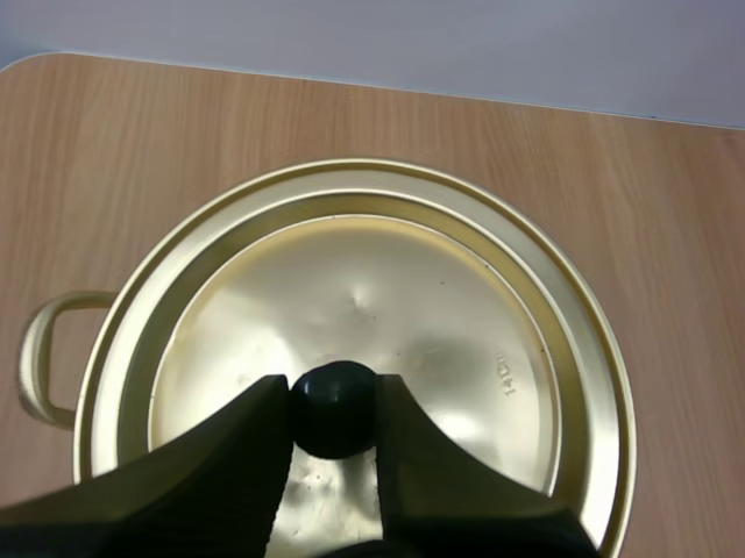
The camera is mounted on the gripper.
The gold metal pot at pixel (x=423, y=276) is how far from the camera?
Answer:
14.9 cm
